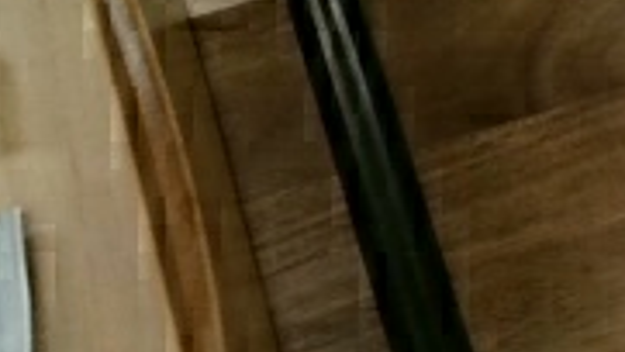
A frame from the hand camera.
[INFO] the point at column 360, row 301 z-depth: 35.0 cm
[INFO] distance from the point at column 478, row 322 to the point at column 360, row 301: 3.9 cm
[INFO] depth reading for the point at column 574, row 298: 33.9 cm
[INFO] real distance the point at column 239, row 264 to the point at column 557, row 22: 14.0 cm
[INFO] the point at column 115, row 250 camera distance: 35.5 cm
